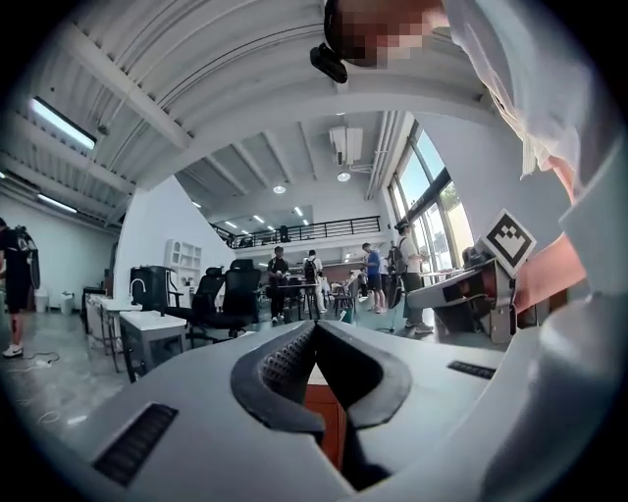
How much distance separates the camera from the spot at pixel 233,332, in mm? 1372 mm
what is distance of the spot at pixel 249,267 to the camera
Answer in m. 1.928 m
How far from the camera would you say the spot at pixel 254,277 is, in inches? 73.2 in
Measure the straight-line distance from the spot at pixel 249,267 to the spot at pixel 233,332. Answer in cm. 86.7 cm
